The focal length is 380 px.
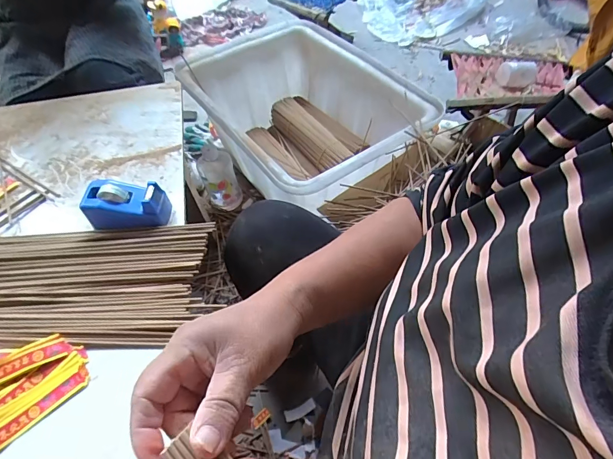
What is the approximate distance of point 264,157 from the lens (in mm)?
756

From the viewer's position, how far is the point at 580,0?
1.660 metres

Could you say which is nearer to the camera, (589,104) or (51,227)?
(589,104)

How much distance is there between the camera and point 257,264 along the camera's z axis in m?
0.483

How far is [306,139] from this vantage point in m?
1.049

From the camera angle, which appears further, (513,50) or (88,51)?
(513,50)

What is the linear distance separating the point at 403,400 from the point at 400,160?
70.7 centimetres

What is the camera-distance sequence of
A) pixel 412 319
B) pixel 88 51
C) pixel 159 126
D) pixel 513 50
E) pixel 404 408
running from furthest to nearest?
pixel 513 50, pixel 88 51, pixel 159 126, pixel 412 319, pixel 404 408

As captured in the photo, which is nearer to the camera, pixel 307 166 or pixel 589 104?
pixel 589 104

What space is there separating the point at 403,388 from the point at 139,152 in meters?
0.560

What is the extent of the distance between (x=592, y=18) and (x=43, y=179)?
63.05 inches

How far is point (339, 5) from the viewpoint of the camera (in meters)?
1.376

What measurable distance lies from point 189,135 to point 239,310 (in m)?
1.112

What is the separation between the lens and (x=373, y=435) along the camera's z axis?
20.6 cm

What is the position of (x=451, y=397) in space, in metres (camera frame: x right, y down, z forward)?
(0.073, 0.085, 0.192)

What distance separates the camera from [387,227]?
1.080 ft

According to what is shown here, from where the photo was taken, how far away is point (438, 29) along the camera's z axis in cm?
160.8

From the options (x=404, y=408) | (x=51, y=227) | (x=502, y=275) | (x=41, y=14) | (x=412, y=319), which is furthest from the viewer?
(x=41, y=14)

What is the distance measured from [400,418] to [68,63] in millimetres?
884

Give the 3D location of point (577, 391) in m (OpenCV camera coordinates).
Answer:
(0.095, 0.057, 0.133)

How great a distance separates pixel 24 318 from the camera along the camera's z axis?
0.436 meters

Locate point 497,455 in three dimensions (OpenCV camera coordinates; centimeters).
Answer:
(8.2, 9.7, 16.2)

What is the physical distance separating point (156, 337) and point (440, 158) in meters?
0.646
